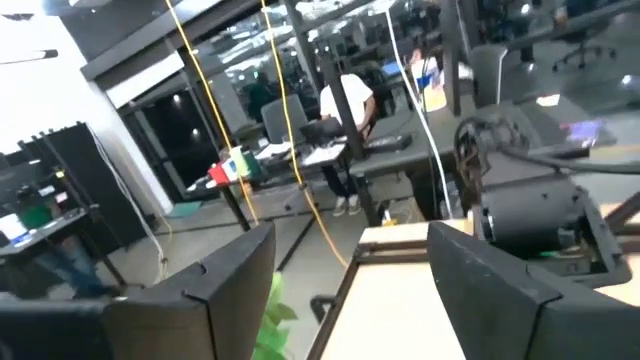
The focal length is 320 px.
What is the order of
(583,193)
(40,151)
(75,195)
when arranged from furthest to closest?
(40,151), (75,195), (583,193)

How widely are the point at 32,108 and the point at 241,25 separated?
271.8 cm

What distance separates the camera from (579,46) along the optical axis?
335.9 cm

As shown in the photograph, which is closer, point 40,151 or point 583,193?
point 583,193

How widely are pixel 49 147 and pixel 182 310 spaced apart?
508.3 centimetres

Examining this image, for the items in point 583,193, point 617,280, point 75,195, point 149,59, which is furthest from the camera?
point 149,59

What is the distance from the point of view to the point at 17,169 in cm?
269.2

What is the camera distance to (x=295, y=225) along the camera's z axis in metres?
3.711

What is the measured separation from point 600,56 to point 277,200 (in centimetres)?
409.7

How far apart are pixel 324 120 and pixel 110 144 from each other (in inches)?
145.87

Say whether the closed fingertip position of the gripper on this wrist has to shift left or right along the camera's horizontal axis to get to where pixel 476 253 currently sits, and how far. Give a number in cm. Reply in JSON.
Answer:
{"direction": "right", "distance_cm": 3.0}

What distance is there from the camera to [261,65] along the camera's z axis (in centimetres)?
431.1

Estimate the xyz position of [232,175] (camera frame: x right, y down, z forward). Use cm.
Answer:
(-77.5, -7.0, 277.2)

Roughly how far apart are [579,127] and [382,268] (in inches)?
31.16

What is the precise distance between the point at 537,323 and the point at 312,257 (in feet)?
9.733

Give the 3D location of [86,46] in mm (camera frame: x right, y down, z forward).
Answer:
(-3204, -1859, 4336)

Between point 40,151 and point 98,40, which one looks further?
point 98,40

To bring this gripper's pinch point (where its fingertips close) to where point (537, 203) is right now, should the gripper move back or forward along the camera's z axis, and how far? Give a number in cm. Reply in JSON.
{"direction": "forward", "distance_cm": 13.7}

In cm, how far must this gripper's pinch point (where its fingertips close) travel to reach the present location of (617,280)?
22.0

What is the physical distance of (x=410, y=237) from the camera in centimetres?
94.3

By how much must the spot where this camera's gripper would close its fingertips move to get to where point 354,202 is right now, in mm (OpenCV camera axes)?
(335, 187, 3438)

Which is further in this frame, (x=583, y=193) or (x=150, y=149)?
(x=150, y=149)

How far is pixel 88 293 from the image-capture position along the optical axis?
321.2cm

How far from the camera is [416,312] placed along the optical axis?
0.707 metres

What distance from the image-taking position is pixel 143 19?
4.054 meters

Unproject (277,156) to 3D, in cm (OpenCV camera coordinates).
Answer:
(-39.0, -23.3, 278.7)

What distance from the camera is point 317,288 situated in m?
2.520
